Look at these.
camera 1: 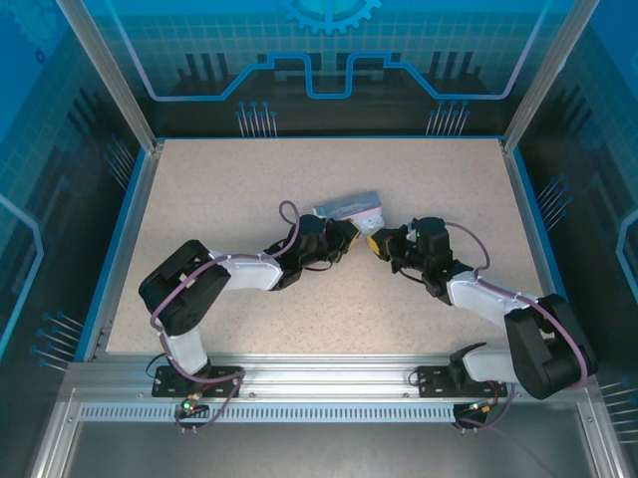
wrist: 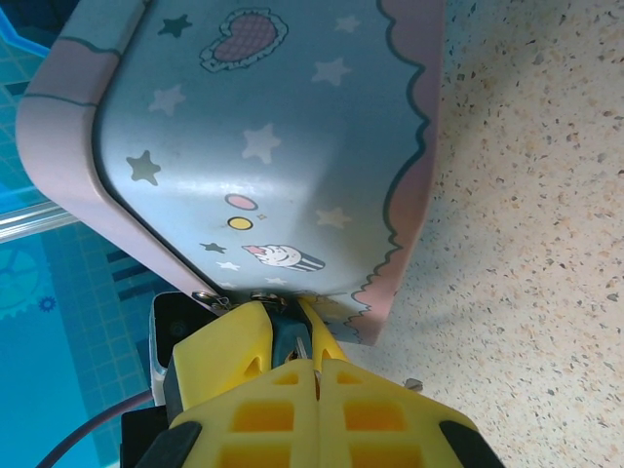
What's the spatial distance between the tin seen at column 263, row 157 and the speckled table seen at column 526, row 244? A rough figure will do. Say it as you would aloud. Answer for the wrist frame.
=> one hundred fifty-two millimetres
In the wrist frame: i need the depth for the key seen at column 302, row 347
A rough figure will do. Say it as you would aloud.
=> one hundred fifteen millimetres
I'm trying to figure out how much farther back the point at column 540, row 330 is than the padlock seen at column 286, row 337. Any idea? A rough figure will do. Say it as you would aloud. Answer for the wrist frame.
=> sixty-eight millimetres
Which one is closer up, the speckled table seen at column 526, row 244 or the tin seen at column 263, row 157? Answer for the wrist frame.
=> the tin
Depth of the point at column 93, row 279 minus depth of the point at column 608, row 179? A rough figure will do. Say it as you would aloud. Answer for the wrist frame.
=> six hundred thirty-five millimetres
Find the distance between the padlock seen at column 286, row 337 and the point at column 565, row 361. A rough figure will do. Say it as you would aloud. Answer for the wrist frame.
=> one hundred forty-two millimetres
